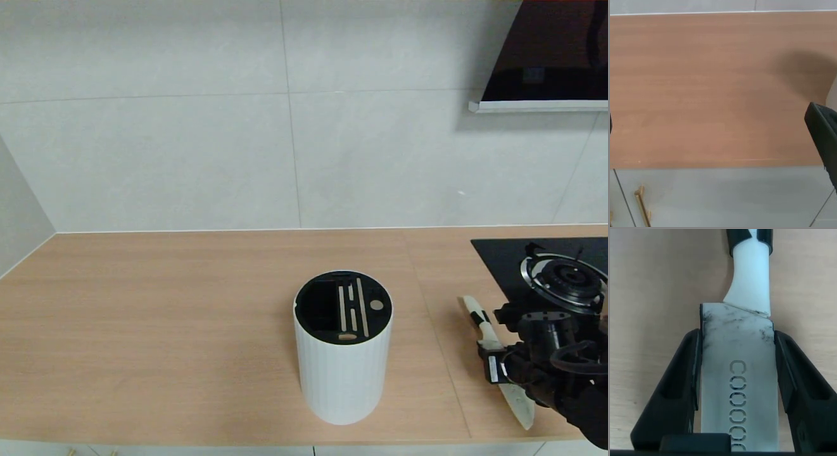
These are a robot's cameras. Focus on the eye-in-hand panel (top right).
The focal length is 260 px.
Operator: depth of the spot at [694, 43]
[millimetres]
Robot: Roughly 690 millimetres.
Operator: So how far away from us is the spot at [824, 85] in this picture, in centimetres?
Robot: It's 58 centimetres away.
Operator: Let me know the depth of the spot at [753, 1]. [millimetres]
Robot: Close to 856 millimetres.
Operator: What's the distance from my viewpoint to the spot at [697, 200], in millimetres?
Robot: Roughly 487 millimetres from the viewpoint.
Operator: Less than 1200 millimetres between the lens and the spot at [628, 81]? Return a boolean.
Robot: True
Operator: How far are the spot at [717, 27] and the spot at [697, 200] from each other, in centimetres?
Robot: Around 51 centimetres.
